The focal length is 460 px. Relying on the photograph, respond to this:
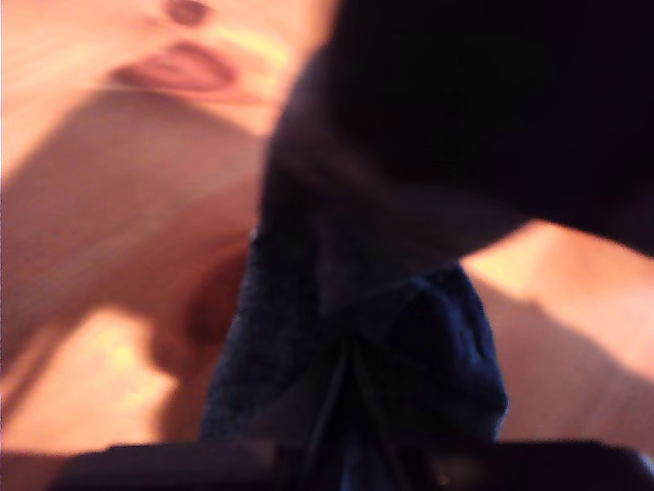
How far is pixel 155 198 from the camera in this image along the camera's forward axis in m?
0.14

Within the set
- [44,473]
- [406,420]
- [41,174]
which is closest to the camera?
[406,420]

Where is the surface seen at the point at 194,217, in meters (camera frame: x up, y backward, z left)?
(0.011, -0.140, 0.044)

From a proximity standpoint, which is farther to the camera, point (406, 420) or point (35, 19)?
point (35, 19)

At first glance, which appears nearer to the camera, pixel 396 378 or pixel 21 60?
pixel 396 378

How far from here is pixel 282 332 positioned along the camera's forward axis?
0.13m

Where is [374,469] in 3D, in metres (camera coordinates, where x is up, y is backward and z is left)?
(-0.044, -0.096, -0.007)

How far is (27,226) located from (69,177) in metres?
0.02

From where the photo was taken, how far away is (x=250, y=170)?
0.15 meters

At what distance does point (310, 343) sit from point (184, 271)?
42 mm

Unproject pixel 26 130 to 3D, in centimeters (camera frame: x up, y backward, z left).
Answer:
(3.6, -13.5, 9.1)

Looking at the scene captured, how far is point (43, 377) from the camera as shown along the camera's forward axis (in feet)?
0.38

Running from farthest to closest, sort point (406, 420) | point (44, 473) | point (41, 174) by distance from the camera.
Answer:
point (41, 174) → point (44, 473) → point (406, 420)

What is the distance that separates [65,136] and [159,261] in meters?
0.05

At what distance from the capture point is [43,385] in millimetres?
114

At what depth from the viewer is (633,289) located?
179 millimetres

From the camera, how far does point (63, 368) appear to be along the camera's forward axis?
11.6 centimetres

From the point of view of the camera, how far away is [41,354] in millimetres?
116

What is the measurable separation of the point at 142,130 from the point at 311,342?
0.09 metres

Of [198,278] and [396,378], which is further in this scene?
[198,278]

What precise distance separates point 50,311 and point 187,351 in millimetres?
36

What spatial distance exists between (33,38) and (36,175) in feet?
0.17

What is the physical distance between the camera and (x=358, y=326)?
133 millimetres
